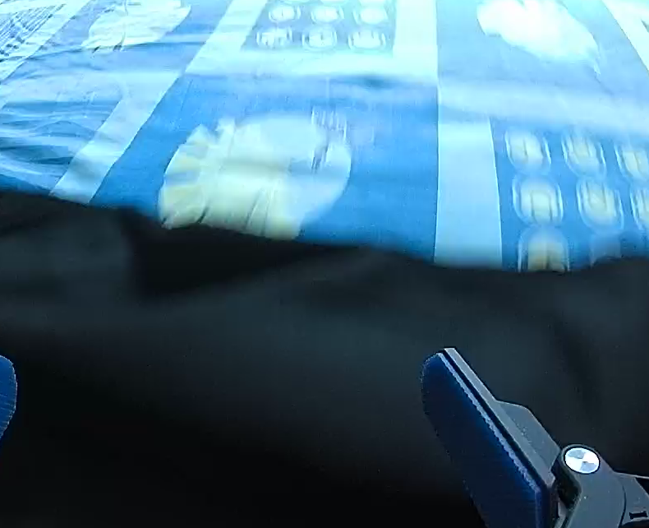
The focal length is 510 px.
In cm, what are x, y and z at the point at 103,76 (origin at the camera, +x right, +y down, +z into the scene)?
(-20.0, -17.4, 40.9)

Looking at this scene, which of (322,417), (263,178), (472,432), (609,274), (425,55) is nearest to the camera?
(472,432)

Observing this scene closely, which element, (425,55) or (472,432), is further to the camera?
(425,55)

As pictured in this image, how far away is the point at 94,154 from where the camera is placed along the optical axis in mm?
338

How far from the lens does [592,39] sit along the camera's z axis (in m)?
0.420

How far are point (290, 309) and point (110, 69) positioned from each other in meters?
0.331

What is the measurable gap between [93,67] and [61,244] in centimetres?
24.7

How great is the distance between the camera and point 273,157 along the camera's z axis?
1.076 ft

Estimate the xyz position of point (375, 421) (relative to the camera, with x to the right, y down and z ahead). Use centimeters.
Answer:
(2.1, 6.2, 19.1)

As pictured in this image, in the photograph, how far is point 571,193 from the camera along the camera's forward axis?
29.8cm

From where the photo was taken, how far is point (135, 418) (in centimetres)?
19.4

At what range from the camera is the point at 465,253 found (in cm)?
27.5

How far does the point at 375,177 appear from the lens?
0.314 meters

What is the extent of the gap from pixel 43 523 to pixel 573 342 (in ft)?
0.866

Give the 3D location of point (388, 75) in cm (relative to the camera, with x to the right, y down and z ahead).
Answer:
(5.6, -14.9, 38.4)

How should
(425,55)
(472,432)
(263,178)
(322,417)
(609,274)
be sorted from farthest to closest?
(425,55)
(263,178)
(609,274)
(322,417)
(472,432)

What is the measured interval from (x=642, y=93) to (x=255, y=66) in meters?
0.349

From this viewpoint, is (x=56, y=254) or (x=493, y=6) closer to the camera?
(x=56, y=254)

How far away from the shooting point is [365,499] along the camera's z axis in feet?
0.595

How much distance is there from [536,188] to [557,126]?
7.5cm

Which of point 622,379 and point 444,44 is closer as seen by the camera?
point 622,379

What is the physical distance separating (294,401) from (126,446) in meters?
0.076

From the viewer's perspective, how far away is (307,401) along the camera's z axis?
19.6cm
